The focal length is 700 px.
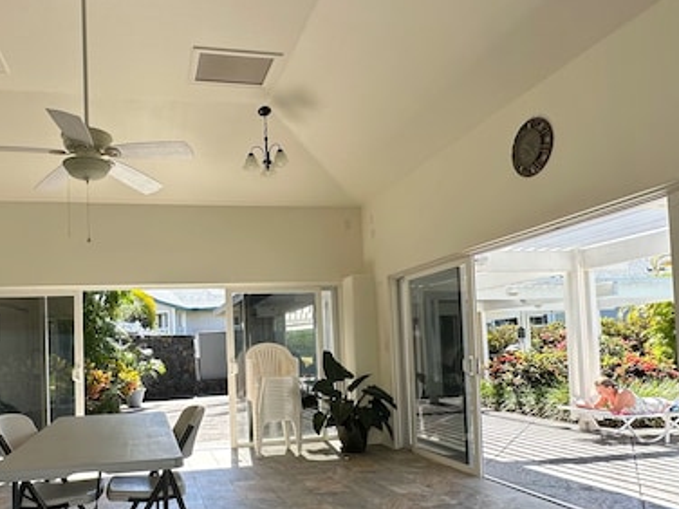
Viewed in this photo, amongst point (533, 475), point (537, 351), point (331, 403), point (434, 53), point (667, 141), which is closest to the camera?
point (667, 141)

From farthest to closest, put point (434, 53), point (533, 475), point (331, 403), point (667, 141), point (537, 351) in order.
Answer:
point (537, 351) → point (331, 403) → point (533, 475) → point (434, 53) → point (667, 141)

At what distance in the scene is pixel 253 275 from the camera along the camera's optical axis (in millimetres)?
7843

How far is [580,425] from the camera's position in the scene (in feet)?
28.3

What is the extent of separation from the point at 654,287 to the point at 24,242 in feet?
24.9

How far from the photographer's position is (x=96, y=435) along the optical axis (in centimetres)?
382

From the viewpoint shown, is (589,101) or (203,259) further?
(203,259)

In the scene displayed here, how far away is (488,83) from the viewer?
16.1 feet

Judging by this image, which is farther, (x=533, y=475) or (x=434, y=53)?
(x=533, y=475)

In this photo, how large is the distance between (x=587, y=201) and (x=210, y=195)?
4.43 m

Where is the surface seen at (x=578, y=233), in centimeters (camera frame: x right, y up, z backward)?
(257, 22, -764)

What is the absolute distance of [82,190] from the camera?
7.17m

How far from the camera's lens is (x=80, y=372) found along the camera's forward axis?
7421 millimetres

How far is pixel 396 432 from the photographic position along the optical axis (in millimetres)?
7422

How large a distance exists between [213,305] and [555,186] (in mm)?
12184

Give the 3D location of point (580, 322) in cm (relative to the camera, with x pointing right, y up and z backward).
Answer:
(306, -86, -905)

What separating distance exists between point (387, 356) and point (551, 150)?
3.58 m

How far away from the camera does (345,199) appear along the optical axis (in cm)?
799

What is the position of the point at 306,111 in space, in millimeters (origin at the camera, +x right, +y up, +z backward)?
(-297, 1266, -6182)

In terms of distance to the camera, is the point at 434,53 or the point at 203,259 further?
the point at 203,259

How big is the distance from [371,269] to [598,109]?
4202 mm

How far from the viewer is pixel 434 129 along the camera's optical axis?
5.80 metres

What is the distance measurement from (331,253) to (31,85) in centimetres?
373
